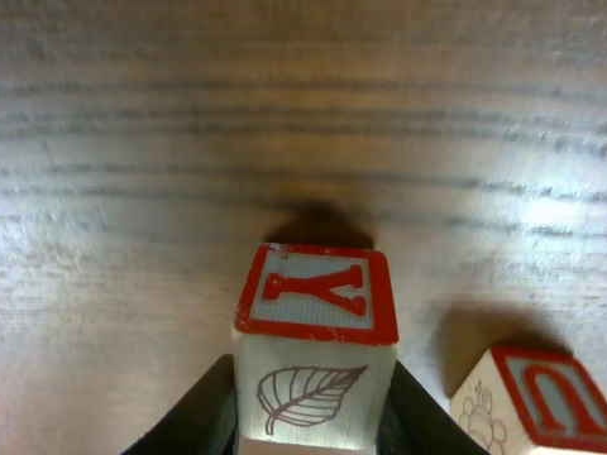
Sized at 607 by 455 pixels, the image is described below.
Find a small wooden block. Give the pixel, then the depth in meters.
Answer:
[312,341], 0.072 meters

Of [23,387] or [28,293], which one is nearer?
[28,293]

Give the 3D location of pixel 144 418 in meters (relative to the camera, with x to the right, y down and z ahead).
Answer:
(-0.054, 0.065, 0.139)

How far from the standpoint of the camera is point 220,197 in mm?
90

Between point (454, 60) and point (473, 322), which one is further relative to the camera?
point (473, 322)

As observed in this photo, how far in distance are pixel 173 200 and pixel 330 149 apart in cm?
3.6

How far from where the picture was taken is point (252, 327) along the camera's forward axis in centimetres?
7.3

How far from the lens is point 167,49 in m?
0.074

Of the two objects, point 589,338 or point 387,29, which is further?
point 589,338

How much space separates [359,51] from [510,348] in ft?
0.310

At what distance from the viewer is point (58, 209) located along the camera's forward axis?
0.092 metres

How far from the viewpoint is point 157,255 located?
9.9cm

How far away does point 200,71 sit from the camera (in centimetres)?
7.6

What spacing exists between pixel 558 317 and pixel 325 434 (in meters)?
0.072

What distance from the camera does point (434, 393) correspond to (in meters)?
0.130

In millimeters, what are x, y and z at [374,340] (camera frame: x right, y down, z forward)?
(13, 20, 72)

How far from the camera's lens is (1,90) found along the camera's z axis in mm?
78

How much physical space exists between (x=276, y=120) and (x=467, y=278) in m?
0.062
